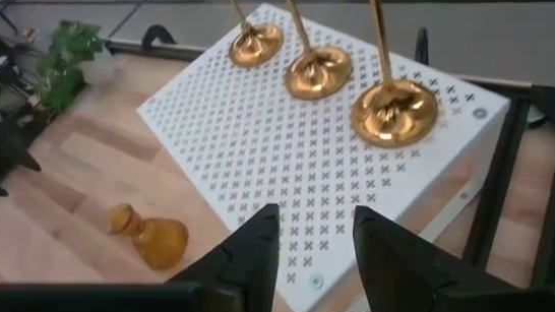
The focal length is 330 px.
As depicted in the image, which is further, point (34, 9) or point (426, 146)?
point (34, 9)

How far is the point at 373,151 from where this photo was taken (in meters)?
0.253

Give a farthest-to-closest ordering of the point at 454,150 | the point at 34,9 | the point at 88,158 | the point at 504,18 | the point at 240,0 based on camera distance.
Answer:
the point at 34,9 → the point at 240,0 → the point at 504,18 → the point at 88,158 → the point at 454,150

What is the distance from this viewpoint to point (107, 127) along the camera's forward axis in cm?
65.1

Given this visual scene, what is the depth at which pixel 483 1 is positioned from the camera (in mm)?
1570

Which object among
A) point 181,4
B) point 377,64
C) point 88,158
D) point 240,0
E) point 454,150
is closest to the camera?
point 454,150

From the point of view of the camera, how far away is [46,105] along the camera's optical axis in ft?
2.385

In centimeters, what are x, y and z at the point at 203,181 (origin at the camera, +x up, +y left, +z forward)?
(-2.3, 6.6, 29.8)

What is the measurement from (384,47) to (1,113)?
50.3 centimetres

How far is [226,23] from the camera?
2.279 m

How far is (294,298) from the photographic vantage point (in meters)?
0.213

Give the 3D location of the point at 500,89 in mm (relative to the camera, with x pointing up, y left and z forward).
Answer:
(75, -252, 362)

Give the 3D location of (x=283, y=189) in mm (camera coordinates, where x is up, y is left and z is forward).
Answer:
(-27, -5, 264)

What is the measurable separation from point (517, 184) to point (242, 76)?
304 mm

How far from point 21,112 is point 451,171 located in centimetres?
55.0

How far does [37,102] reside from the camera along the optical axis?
2.499 ft

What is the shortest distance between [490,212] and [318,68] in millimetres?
210

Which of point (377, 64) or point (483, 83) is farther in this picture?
point (483, 83)

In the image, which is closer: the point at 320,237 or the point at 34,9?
the point at 320,237

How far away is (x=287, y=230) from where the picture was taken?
24.2 cm

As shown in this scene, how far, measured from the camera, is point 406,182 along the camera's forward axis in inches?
9.05

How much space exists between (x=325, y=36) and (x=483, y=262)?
265 mm

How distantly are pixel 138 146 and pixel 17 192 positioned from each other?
282 mm
